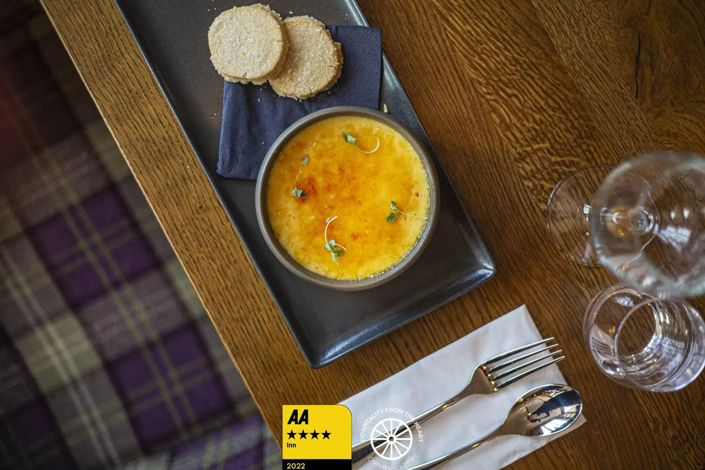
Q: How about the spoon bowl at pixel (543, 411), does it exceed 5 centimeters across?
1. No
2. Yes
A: 1. No
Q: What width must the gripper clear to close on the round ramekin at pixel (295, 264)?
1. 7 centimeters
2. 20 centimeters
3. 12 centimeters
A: 3. 12 centimeters
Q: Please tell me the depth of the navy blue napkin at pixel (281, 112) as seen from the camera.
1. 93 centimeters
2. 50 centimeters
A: 2. 50 centimeters
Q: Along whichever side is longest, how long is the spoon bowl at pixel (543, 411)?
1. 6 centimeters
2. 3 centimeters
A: 1. 6 centimeters
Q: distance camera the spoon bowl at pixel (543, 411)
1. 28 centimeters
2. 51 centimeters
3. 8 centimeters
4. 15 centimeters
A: 2. 51 centimeters
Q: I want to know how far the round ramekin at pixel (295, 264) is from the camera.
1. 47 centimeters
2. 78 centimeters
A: 1. 47 centimeters
